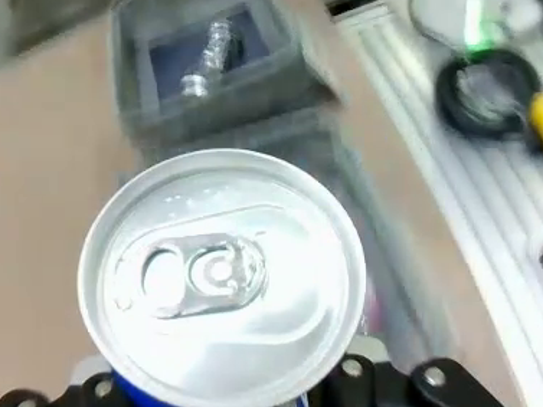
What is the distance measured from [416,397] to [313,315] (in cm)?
2.9

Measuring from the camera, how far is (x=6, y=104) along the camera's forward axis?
0.786m

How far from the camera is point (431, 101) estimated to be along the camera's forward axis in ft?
2.384

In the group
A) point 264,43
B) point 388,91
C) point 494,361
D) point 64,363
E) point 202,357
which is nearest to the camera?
point 202,357

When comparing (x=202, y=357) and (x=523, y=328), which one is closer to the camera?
(x=202, y=357)

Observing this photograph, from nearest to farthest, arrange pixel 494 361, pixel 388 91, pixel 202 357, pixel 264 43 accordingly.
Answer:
pixel 202 357 → pixel 494 361 → pixel 264 43 → pixel 388 91

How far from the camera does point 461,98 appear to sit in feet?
2.257

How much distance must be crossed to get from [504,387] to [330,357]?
0.358 metres

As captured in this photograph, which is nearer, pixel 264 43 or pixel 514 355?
pixel 514 355

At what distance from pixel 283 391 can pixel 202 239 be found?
0.035 metres

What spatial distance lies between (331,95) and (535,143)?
0.285 meters

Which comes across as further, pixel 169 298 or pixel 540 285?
pixel 540 285

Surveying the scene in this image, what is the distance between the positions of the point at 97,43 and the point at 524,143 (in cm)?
67.1

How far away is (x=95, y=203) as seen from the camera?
23.85 inches

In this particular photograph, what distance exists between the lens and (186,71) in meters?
0.676

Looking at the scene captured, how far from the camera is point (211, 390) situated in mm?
96

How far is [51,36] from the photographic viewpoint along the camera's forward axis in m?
2.505

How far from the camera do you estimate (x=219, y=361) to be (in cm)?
9.8

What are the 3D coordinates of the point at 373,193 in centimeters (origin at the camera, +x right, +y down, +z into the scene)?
(8.5, -0.8, 42.6)

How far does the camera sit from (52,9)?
8.715 ft

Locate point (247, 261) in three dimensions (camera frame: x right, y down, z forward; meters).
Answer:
(-0.005, 0.012, 0.104)

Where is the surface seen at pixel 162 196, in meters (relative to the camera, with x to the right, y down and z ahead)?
(-0.024, -0.002, 0.113)
